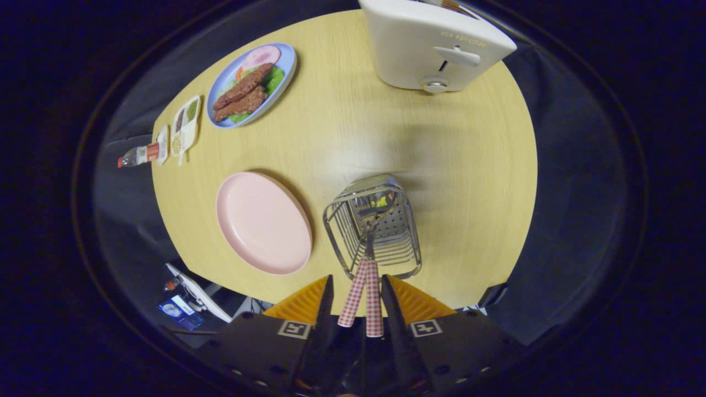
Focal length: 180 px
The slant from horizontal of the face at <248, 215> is 5°.
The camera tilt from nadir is 15°.
